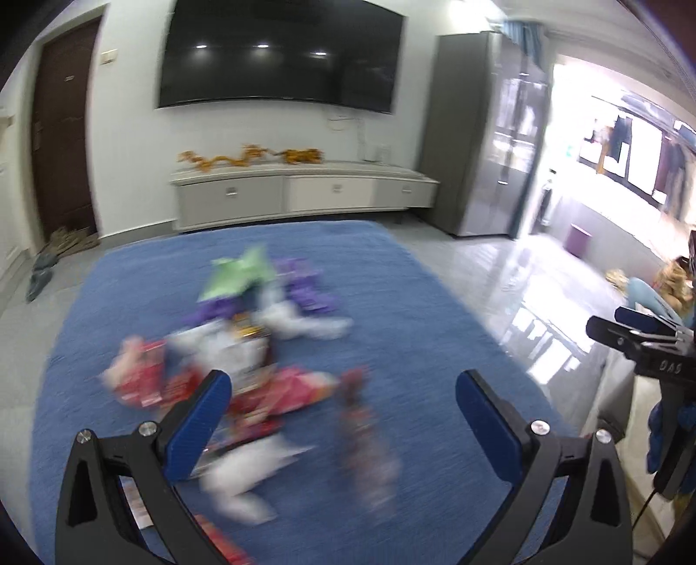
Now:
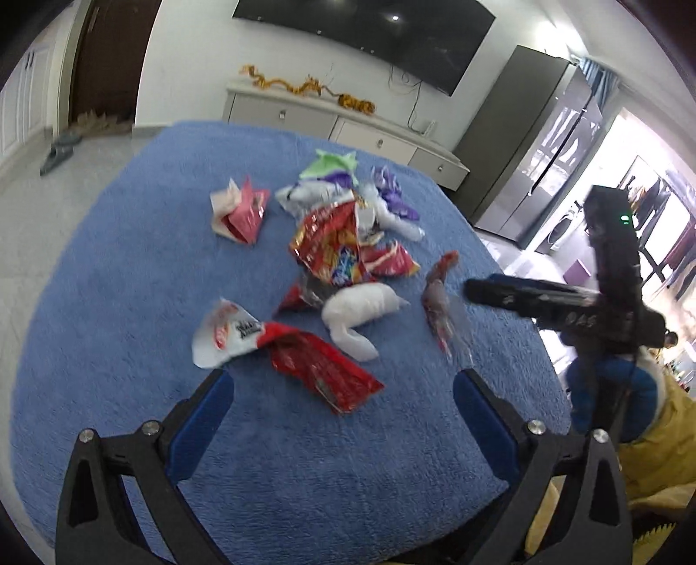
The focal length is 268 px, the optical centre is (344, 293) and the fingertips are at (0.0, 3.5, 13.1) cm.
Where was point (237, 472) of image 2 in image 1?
out of view
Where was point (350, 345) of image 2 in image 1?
[235, 515]
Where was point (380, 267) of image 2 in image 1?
[274, 408]
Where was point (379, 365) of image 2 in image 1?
[278, 524]
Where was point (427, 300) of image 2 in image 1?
[341, 430]
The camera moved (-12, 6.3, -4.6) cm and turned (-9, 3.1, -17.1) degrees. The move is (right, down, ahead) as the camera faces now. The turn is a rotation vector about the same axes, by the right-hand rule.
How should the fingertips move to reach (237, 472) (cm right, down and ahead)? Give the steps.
Match in image 1: out of view, so can't triangulate
Depth by eye ≈ 11.3 cm
Right of the camera ≈ -5.8 cm
Down from the camera ≈ 9.8 cm
From the fingertips = (right, down, depth) − fingertips = (-5.8, 9.8, 11.3) − (0.0, 3.5, 13.1) = (-5.8, 6.3, -1.8) cm
Would closing now pinch that exact spot? no
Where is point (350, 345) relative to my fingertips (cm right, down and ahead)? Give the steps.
Match in image 1: (235, 515)
Lens distortion: too large to triangulate
Depth by eye ≈ 18.1 cm
Right of the camera = (x − centre x) × depth ÷ focal length = (350 − 344) × 18.1 ÷ 268 = 0.4 cm
Down from the camera = (y − centre y) × depth ÷ focal length = (345 − 293) × 18.1 ÷ 268 = 3.5 cm
From the fingertips = (right, down, depth) − fingertips = (0.4, 3.5, 18.1) − (0.0, 3.5, 13.1) = (0.4, 0.0, 5.0) cm
Would closing now pinch that exact spot? no
